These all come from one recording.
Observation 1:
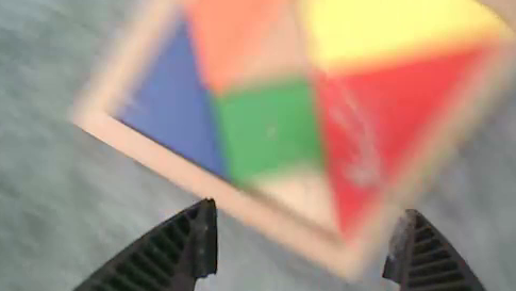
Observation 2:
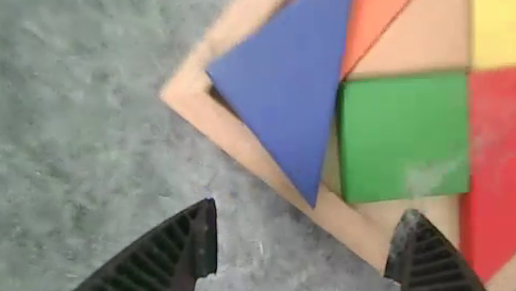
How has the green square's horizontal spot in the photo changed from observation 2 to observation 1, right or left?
Left.
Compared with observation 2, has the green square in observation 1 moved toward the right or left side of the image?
Left.
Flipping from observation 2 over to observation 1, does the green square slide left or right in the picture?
Left.
